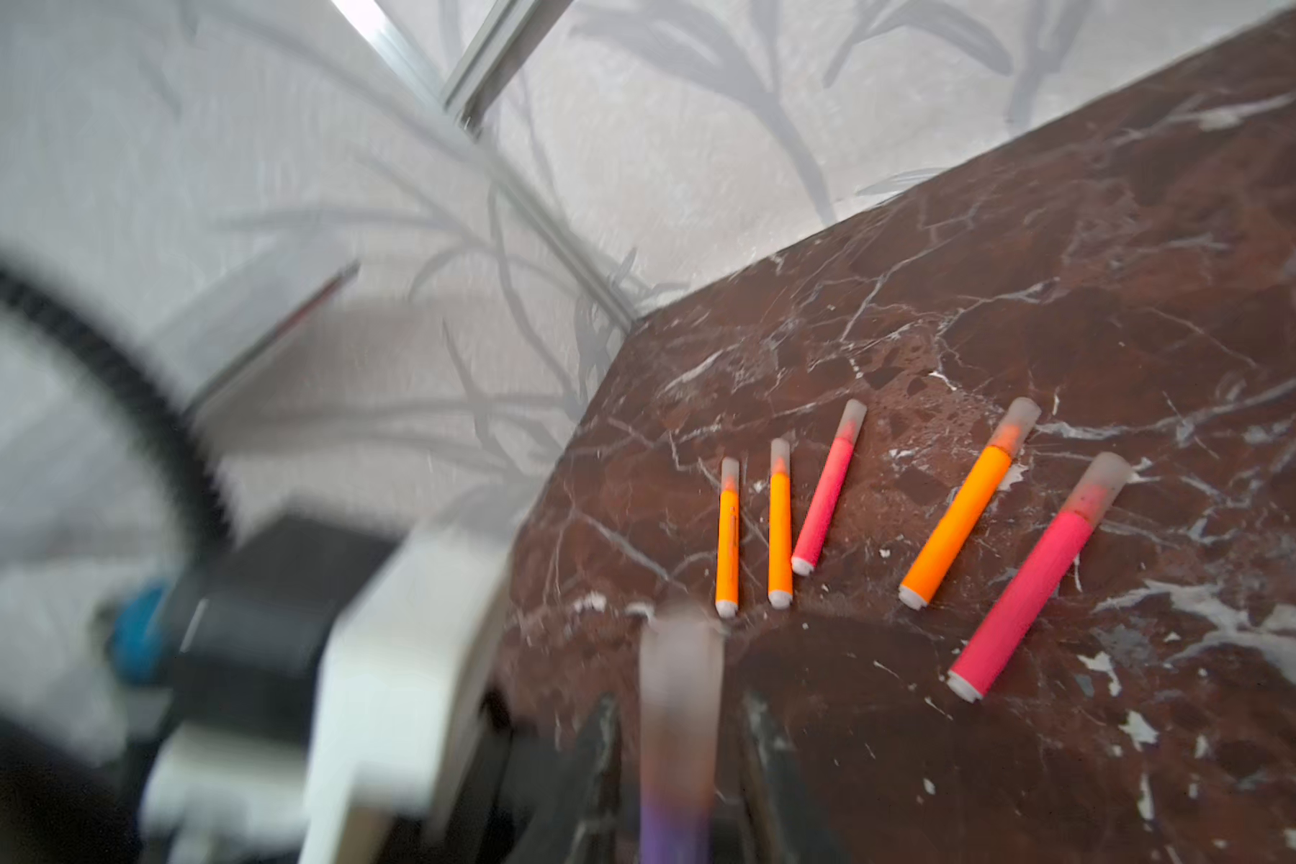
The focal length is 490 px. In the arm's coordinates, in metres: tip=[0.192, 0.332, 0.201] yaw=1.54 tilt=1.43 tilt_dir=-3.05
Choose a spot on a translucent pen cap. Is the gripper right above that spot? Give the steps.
Translucent pen cap: pixel (1019, 418)
Spot straight below the gripper: (685, 724)
Error right in the picture ≈ 0.113 m
Error up in the picture ≈ 0.183 m
Picture right, in the arm's axes = (cos(yaw), sin(yaw)) = (cos(1.54), sin(1.54)) = (0.031, 1.000)
Picture up, in the arm's axes = (-sin(yaw), cos(yaw)) = (-1.000, 0.031)
Move = error right × picture right + error up × picture up = 0.113 × (0.031, 1.000) + 0.183 × (-1.000, 0.031) = (-0.179, 0.119) m
New position = tip + move = (0.192, 0.332) + (-0.179, 0.119) = (0.013, 0.451) m
Length of the move = √((-0.179)² + 0.119²) = 0.215 m
Lined up (within 0.02 m)? 0.215 ≥ 0.02, so no
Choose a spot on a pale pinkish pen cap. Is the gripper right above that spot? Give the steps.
Pale pinkish pen cap: pixel (780, 442)
Spot straight below the gripper: (685, 724)
Error right in the picture ≈ -0.026 m (measured in the arm's xy plane; from this camera angle, the point appears right of the landing spot)
Error up in the picture ≈ 0.269 m
Picture right, in the arm's axes = (cos(yaw), sin(yaw)) = (cos(1.54), sin(1.54)) = (0.031, 1.000)
Picture up, in the arm's axes = (-sin(yaw), cos(yaw)) = (-1.000, 0.031)
Move = error right × picture right + error up × picture up = -0.026 × (0.031, 1.000) + 0.269 × (-1.000, 0.031) = (-0.270, -0.018) m
New position = tip + move = (0.192, 0.332) + (-0.270, -0.018) = (-0.078, 0.314) m
Length of the move = √((-0.270)² + (-0.018)²) = 0.271 m
Lined up (within 0.02 m)? 0.271 ≥ 0.02, so no
